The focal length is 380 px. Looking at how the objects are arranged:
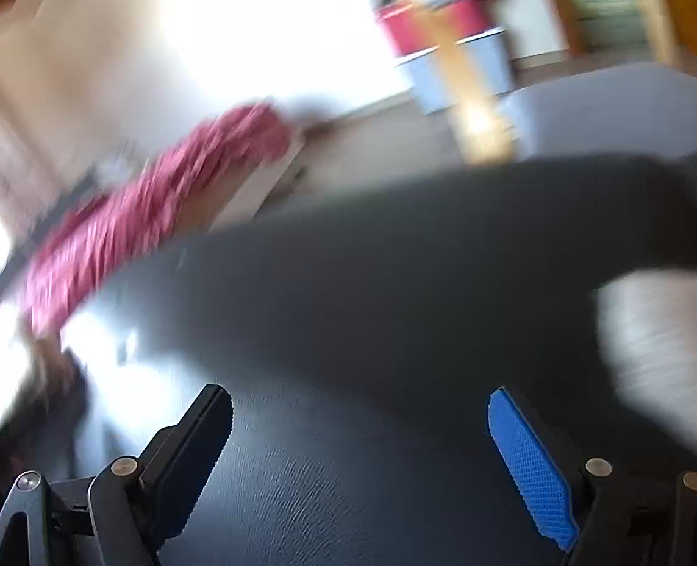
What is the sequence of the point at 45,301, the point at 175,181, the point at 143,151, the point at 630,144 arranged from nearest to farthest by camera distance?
the point at 630,144 → the point at 45,301 → the point at 175,181 → the point at 143,151

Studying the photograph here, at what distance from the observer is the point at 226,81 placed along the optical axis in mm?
2176

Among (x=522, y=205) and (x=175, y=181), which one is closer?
(x=522, y=205)

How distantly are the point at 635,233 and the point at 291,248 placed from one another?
228 mm

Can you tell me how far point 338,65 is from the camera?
6.482ft

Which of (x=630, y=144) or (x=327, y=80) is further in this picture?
(x=327, y=80)

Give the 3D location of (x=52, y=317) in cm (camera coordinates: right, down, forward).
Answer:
(-76.0, 8.2, 73.7)

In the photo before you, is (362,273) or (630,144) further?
(630,144)

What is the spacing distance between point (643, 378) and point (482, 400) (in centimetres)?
6.4

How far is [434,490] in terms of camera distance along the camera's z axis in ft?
0.379

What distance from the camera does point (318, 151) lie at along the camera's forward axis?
6.614 ft

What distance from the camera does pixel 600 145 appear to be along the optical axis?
311mm

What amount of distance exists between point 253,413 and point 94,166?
10.631 feet

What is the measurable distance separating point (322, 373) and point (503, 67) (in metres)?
1.831

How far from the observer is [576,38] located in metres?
1.453

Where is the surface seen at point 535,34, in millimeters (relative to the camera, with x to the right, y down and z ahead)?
(1008, -1369, 1524)

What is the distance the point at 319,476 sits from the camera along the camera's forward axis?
0.462 ft

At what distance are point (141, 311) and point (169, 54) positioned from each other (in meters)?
2.588

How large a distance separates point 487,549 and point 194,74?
110.85 inches

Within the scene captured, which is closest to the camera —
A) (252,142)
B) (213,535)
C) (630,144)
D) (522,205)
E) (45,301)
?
(213,535)

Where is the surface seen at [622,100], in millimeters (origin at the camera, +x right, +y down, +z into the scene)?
(358, -243, 349)

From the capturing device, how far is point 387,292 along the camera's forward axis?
7.76 inches

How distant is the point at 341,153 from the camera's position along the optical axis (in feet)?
6.022
